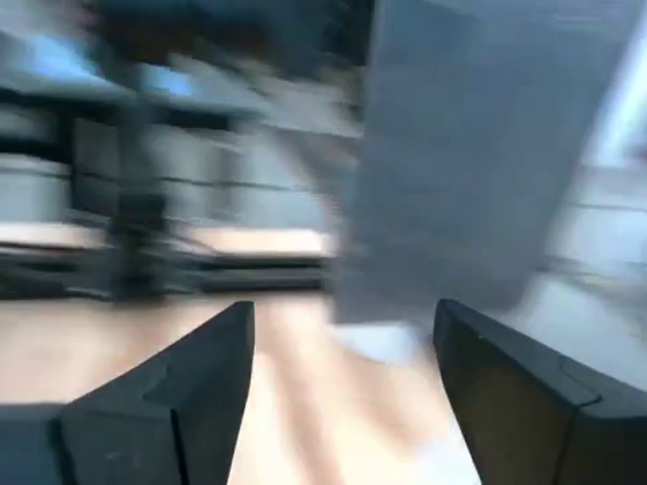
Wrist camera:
Estimate how far from the lens the spot at 209,372 is.
[A] 14.4 centimetres [B] 6.8 centimetres
Answer: [B]
What's nearer the camera in this picture, the spot at 383,59 or the spot at 504,332?
[A] the spot at 383,59 [B] the spot at 504,332
Answer: [B]
How far would I have to move to get from the spot at 209,372 to the spot at 383,59 in a straight line?
[A] 4.1 centimetres [B] 6.8 centimetres [C] 2.4 centimetres [D] 11.3 centimetres
Answer: [D]
How far off is the spot at 364,403 from whoever took this picture?
[A] 49.0 centimetres [B] 175.7 centimetres [C] 332.6 centimetres [D] 92.8 centimetres
Answer: [A]
What's the range from the camera to the spot at 194,35?
[A] 24.4 centimetres [B] 12.6 centimetres
Answer: [A]
Which is closer: the spot at 258,231, the spot at 232,272?
[A] the spot at 258,231 [B] the spot at 232,272
Answer: [B]
